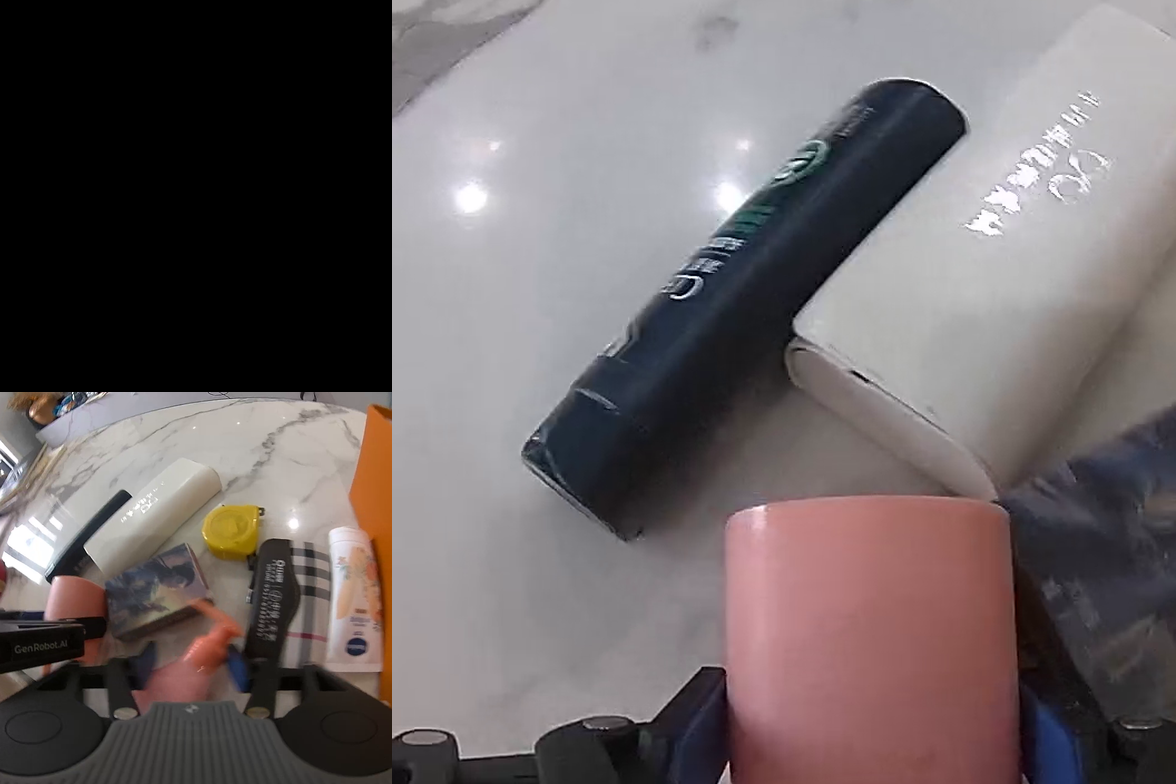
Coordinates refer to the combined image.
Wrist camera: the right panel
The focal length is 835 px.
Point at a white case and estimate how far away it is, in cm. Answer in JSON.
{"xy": [1023, 250], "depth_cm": 18.6}
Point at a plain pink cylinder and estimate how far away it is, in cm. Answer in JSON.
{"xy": [868, 639], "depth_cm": 12.3}
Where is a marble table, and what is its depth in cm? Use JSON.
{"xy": [545, 27], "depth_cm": 25.4}
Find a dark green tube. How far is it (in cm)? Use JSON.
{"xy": [745, 305], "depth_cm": 17.6}
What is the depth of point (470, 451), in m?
0.20
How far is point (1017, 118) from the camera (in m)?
0.20
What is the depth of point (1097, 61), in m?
0.21
